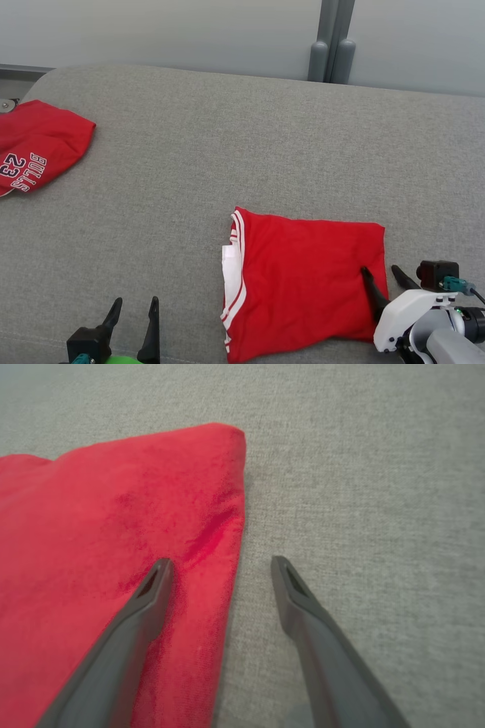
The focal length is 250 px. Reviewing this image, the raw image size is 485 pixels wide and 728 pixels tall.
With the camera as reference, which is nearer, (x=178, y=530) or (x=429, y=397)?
(x=178, y=530)

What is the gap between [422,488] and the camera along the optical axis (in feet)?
0.354

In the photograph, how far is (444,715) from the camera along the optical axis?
2.97 inches

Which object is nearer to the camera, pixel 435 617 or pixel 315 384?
pixel 435 617

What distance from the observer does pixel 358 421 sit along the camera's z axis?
131 mm

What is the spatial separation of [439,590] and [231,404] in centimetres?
14.3

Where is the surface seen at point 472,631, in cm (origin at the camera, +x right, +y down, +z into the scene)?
(7.2, 2.7, 8.4)

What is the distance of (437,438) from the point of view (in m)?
0.119

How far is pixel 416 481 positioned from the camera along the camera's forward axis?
0.360 ft

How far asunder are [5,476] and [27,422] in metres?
0.115

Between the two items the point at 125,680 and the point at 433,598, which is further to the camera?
the point at 433,598

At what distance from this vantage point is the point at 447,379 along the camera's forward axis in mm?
138

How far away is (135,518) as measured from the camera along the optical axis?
0.106 meters

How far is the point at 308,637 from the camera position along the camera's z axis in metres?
0.075

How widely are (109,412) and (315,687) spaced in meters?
0.218

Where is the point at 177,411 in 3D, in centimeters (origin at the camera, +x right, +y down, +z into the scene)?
(-4.3, -9.1, 16.2)

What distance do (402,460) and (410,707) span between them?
95 millimetres

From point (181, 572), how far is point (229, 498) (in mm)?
38

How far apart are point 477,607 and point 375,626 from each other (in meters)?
0.032

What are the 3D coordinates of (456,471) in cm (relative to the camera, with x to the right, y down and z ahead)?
(8.8, -3.1, 10.9)

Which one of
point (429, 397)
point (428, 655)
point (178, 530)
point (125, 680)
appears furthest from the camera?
point (429, 397)

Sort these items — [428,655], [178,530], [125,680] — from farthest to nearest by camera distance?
1. [178,530]
2. [428,655]
3. [125,680]

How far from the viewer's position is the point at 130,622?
72 mm
